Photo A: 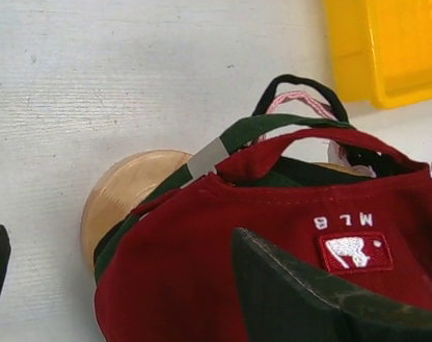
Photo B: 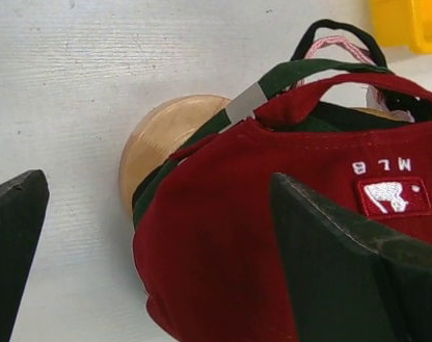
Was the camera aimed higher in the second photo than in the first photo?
no

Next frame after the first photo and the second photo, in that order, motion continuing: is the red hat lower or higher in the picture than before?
higher

